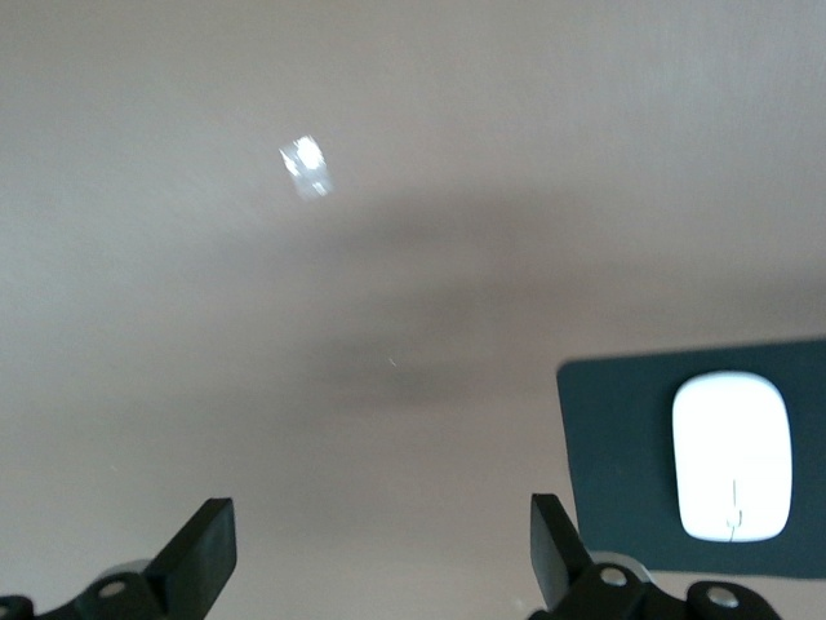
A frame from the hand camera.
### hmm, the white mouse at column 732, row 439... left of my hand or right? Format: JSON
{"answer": "right"}

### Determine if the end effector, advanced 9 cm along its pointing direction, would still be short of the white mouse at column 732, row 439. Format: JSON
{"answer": true}

